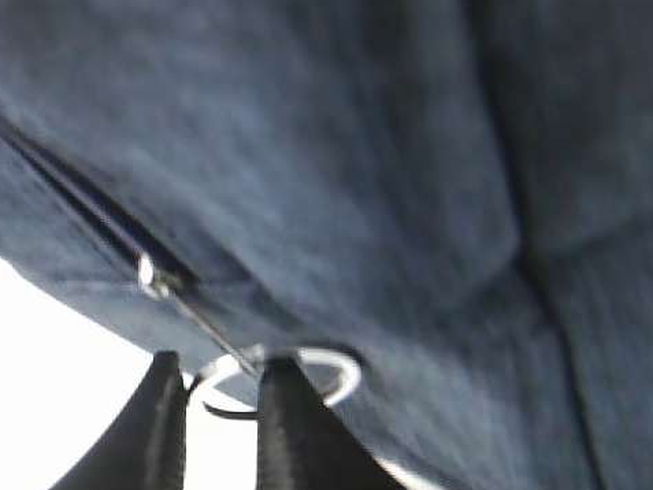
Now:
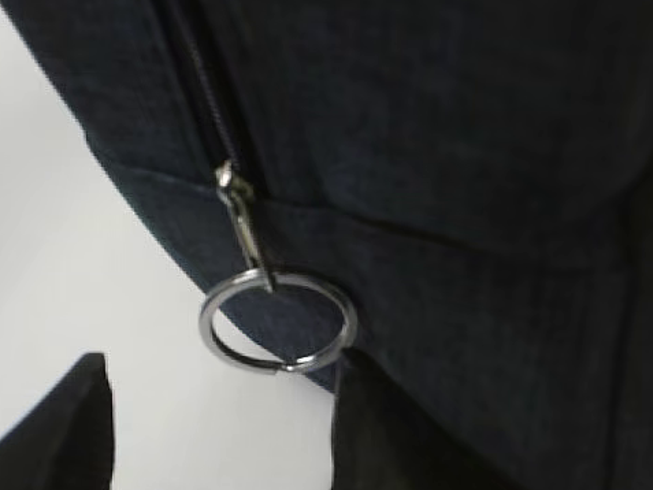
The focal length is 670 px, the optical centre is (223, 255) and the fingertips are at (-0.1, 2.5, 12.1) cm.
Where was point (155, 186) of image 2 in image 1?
[90, 294]
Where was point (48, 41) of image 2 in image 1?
out of view
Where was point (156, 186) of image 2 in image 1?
[91, 294]
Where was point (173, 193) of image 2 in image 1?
[108, 297]
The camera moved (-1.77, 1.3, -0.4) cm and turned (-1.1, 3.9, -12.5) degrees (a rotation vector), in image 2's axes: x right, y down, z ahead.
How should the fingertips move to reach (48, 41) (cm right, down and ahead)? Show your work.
Same point in image 1: out of view, so can't triangulate
Estimated depth: about 10.3 cm
Right of the camera = (x - centre x) * depth / focal length = (48 - 223) * 10.3 / 670 = -2.7 cm
Down from the camera = (y - centre y) * depth / focal length = (41 - 255) * 10.3 / 670 = -3.3 cm
From the fingertips = (right, down, depth) - fingertips = (-2.7, -3.3, 10.3) - (-0.1, 2.5, 12.1) = (-2.6, -5.8, -1.8) cm
If I closed now, would that point be between the fingertips? no
